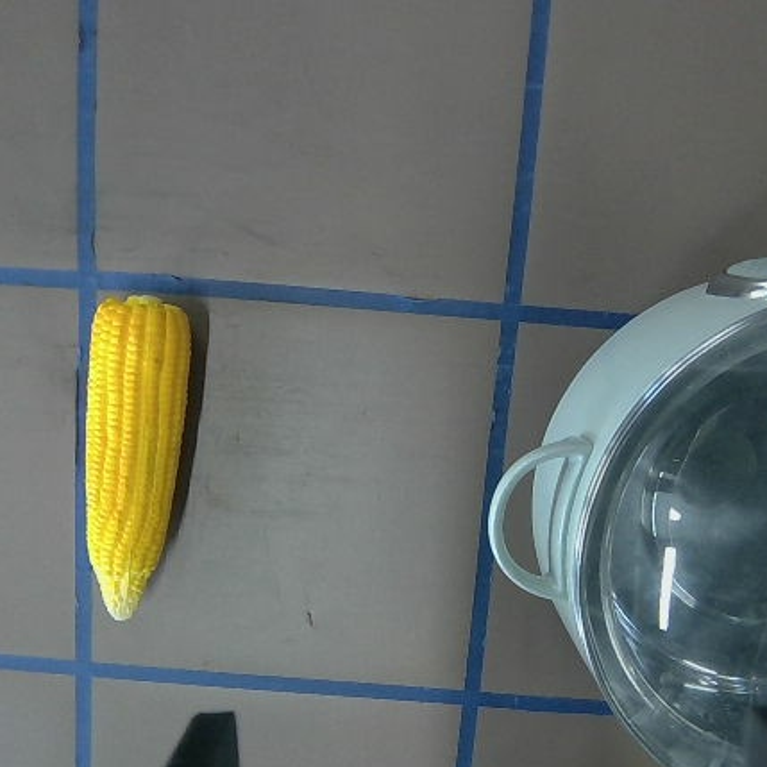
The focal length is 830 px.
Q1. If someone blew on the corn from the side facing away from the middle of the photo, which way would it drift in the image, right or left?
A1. Right

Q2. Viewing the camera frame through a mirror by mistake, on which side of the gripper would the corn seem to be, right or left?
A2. Right

